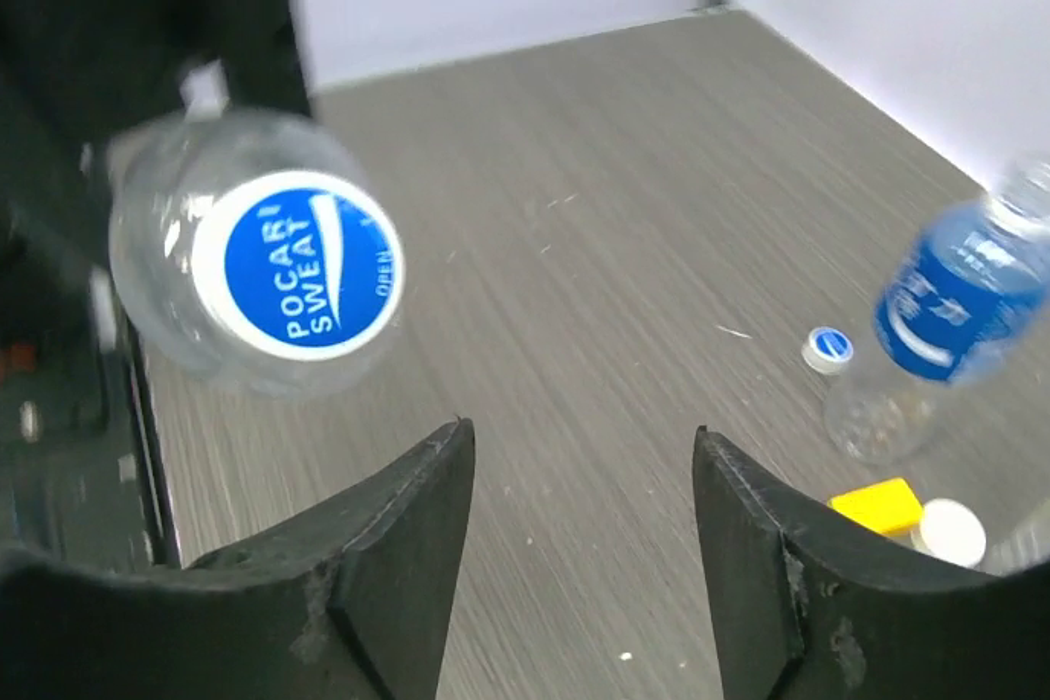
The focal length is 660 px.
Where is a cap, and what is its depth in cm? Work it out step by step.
Location: (946, 537)
Endpoints: (921, 520), (985, 543)
Apparent size = sqrt((985 - 921)**2 + (543 - 520)**2) = 68 px
Physical size ~ 3.9 cm
Distance from the camera = focal length * physical size / apparent size = 660 * 3.9 / 68 = 37.9 cm
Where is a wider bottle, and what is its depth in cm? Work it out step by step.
Location: (963, 298)
Endpoints: (902, 266), (1010, 350)
Apparent size = sqrt((1010 - 902)**2 + (350 - 266)**2) = 137 px
Physical size ~ 6.5 cm
Distance from the camera = focal length * physical size / apparent size = 660 * 6.5 / 137 = 31.3 cm
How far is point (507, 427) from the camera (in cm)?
41.6
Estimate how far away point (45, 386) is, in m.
0.40
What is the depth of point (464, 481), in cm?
14.2
